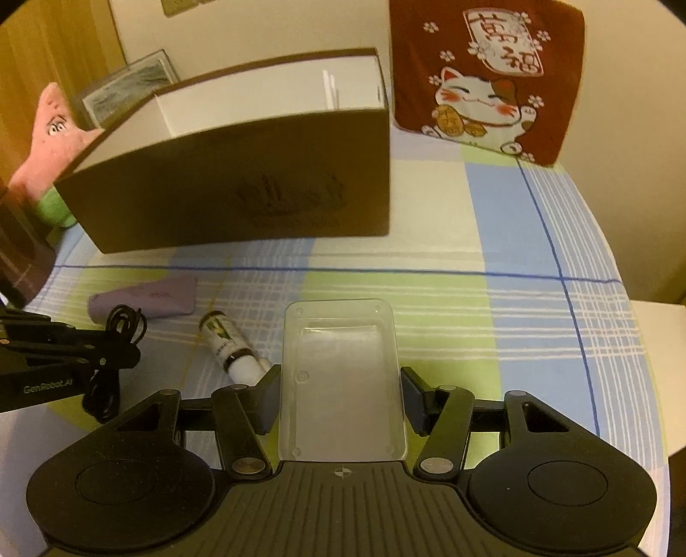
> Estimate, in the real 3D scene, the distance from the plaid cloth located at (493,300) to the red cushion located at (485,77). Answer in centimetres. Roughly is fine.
26 cm
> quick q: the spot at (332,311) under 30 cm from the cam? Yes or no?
Yes
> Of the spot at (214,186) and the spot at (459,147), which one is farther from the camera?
The spot at (459,147)
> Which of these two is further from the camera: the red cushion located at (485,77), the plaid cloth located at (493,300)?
The red cushion
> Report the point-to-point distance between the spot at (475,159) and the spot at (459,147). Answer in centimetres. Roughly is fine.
3 cm
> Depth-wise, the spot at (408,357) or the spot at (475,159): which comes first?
The spot at (408,357)
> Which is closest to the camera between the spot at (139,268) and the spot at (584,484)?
The spot at (584,484)
